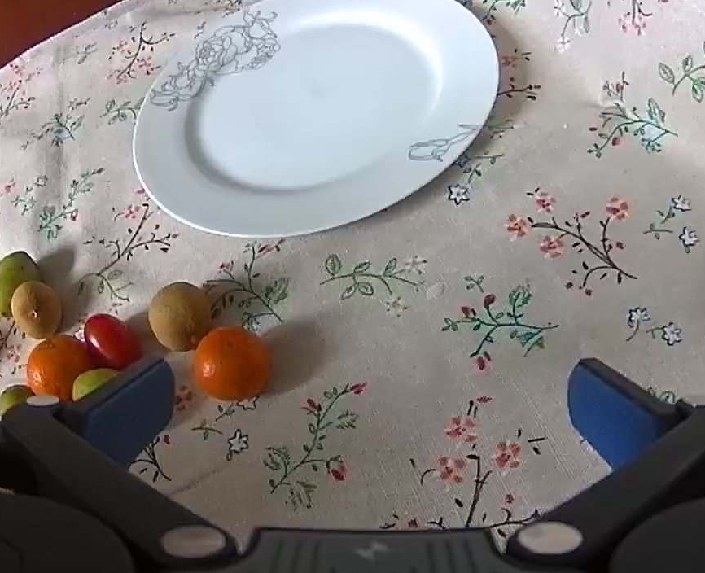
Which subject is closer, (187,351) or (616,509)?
(616,509)

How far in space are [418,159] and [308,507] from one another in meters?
0.160

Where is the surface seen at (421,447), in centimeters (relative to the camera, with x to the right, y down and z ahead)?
(2.5, 5.9, 21.7)

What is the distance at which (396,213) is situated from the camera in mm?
275

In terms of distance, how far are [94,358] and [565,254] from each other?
21.0cm

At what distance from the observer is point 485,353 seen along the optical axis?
0.230 meters

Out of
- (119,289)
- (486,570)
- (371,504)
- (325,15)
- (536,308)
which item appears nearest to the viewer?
(486,570)

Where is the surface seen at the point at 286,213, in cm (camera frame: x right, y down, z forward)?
(-3.0, -3.3, 27.6)

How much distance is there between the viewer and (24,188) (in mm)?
348

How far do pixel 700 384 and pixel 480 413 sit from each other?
0.085 metres

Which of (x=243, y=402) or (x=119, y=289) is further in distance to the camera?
(x=119, y=289)

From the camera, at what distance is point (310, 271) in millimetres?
270

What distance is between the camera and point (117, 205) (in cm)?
32.3

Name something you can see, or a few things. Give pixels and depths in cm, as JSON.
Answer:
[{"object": "white plate", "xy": [316, 107], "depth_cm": 32.1}]

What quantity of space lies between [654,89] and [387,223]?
14.1cm

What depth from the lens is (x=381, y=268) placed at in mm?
263

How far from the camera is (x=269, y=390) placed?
0.244 metres

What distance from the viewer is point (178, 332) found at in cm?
24.9
